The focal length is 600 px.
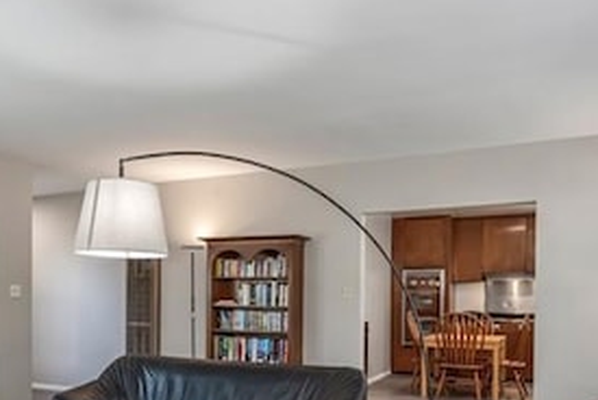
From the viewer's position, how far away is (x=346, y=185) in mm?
5934

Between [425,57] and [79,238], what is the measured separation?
2.09 metres

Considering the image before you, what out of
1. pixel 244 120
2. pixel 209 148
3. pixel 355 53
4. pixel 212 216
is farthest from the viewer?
pixel 212 216

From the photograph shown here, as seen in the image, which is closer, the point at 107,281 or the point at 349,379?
the point at 349,379

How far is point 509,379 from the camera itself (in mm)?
8269

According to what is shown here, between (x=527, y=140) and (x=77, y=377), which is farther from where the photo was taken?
(x=77, y=377)

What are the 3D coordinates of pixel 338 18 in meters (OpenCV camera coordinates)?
(0.17, -0.82, 3.01)

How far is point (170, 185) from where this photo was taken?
22.1 ft

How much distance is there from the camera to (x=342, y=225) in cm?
591

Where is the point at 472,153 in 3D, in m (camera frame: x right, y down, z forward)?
(1.50, -0.36, 5.51)

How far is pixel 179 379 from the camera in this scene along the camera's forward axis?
4002 millimetres

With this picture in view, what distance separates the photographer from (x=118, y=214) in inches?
115

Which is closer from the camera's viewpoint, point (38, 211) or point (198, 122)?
point (198, 122)

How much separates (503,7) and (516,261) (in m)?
6.29

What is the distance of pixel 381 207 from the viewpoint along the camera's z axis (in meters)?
5.78

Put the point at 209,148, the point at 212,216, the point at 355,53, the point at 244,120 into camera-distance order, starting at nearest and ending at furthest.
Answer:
the point at 355,53, the point at 244,120, the point at 209,148, the point at 212,216

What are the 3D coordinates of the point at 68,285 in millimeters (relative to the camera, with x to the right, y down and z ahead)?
(-2921, 1096, 7271)

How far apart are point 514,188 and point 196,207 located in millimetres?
3182

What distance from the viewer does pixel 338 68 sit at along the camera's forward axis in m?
3.63

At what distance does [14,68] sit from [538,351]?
175 inches

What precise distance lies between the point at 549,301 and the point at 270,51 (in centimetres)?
323

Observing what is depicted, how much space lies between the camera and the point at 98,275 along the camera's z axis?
23.3 ft

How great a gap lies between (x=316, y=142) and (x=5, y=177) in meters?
2.93
